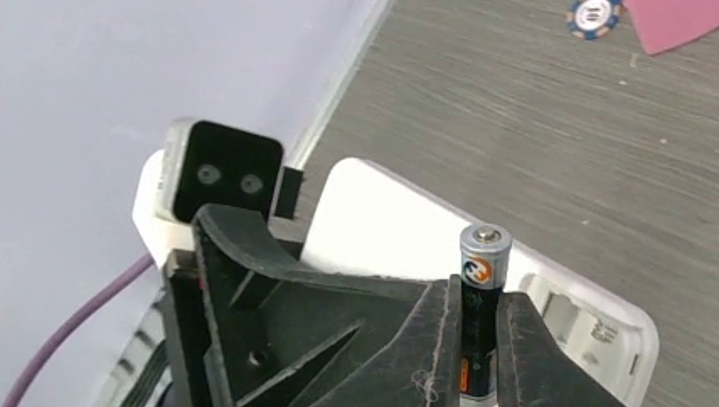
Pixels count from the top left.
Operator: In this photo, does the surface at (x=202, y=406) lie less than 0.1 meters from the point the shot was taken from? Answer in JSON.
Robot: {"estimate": false}
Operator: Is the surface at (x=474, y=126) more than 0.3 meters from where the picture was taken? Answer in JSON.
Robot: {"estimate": true}
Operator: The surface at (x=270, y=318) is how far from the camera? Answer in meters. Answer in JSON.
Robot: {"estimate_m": 0.234}
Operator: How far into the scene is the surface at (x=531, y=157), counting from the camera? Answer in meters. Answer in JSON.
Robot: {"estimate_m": 0.506}
